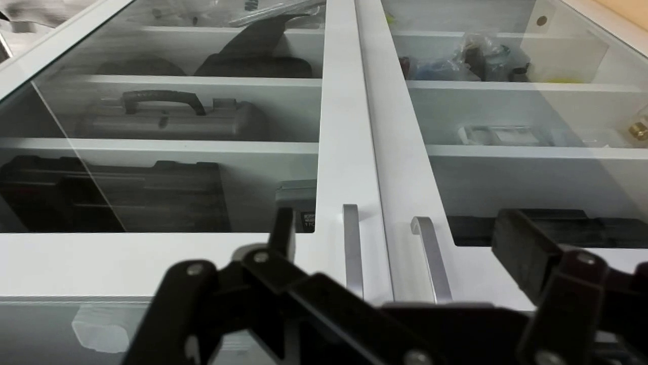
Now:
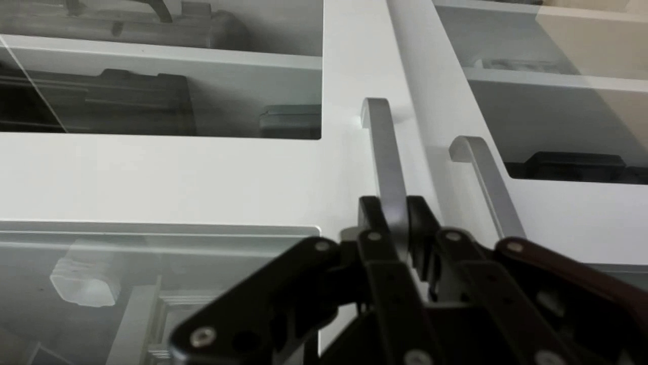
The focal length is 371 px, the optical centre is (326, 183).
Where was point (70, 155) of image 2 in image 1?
[150, 246]
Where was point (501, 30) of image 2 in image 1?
[477, 103]
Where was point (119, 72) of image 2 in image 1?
[168, 162]
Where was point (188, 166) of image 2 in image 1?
[224, 251]
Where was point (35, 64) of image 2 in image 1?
[103, 160]
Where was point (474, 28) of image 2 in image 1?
[454, 102]
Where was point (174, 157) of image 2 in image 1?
[216, 244]
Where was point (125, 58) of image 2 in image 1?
[172, 152]
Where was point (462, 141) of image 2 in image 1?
[415, 221]
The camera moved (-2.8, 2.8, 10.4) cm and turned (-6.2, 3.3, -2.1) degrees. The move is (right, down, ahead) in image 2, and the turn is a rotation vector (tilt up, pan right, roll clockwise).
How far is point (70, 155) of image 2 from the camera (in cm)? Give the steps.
Match in image 1: (150, 246)
Lens distortion: small
Without the rotation = (150, 246) rotated by (6.2, -3.3, 2.1) degrees = (124, 200)
Disparity in x = 124 - 70 = 54 px
Pixels from centre = 124 - 326 = -202 px
Depth = (focal length · move right - pixels from centre · move ahead) / disparity = (371 · (-2.8) - (-202) · 10.4) / 54 = (-1038.8 - (-2100.8)) / 54 = 1062 / 54 = 19.7 cm
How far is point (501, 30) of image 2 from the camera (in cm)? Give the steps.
Match in image 1: (477, 103)
Lens distortion: small
Without the rotation = (477, 103) rotated by (6.2, -3.3, 2.1) degrees = (460, 67)
Disparity in x = 460 - 501 = -41 px
Pixels from centre = 460 - 326 = 134 px
Depth = (focal length · move right - pixels from centre · move ahead) / disparity = (371 · (-2.8) - 134 · 10.4) / (-41) = (-1038.8 - 1393.6) / (-41) = -2432.4 / (-41) = 59.3 cm
